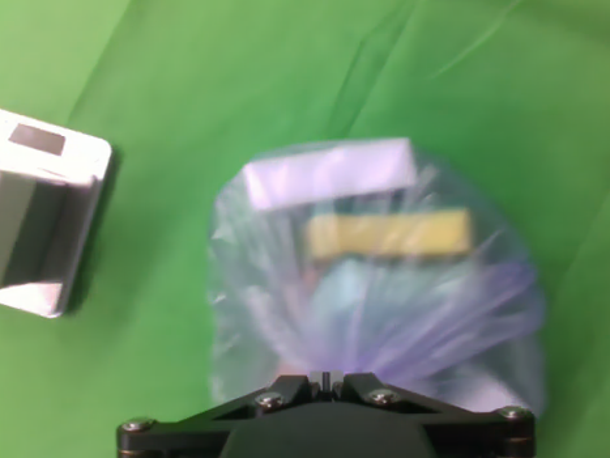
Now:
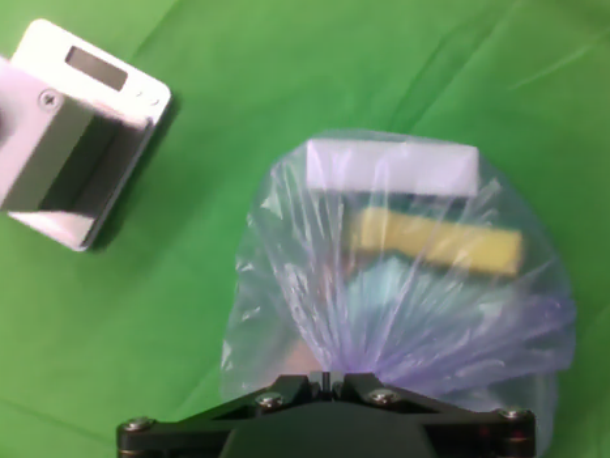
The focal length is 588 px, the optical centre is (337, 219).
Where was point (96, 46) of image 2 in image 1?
[30, 117]
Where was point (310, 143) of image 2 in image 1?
[248, 167]
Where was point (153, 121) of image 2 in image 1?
[98, 177]
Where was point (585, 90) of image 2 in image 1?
[505, 63]
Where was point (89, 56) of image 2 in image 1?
[26, 128]
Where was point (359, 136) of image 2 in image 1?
[294, 151]
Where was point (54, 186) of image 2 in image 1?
[12, 260]
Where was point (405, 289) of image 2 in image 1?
[365, 287]
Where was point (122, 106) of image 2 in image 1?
[65, 169]
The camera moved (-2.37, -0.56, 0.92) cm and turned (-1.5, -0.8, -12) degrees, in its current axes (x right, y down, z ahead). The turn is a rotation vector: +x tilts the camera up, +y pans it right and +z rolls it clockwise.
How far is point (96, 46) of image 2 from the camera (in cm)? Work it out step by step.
In image 1: (30, 117)
Lens distortion: small
With the camera's turn undone = (30, 117) rotated by (1.5, 0.8, 12) degrees = (68, 41)
Shift in x = 68 - 96 = -28 px
Pixels from centre = 68 - 337 = -269 px
Depth = (focal length × move right - pixels from centre × move ahead) / shift = (588 × (-2.37) - (-269) × 0.92) / (-28) = (-1393.56 - (-247.48)) / (-28) = -1146.08 / (-28) = 40.9 cm
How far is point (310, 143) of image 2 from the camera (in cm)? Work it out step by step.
In image 1: (248, 167)
Lens distortion: small
With the camera's turn undone = (248, 167) rotated by (1.5, 0.8, 12) degrees = (270, 135)
Shift in x = 270 - 310 = -40 px
Pixels from centre = 270 - 337 = -67 px
Depth = (focal length × move right - pixels from centre × move ahead) / shift = (588 × (-2.37) - (-67) × 0.92) / (-40) = (-1393.56 - (-61.64)) / (-40) = -1331.92 / (-40) = 33.3 cm
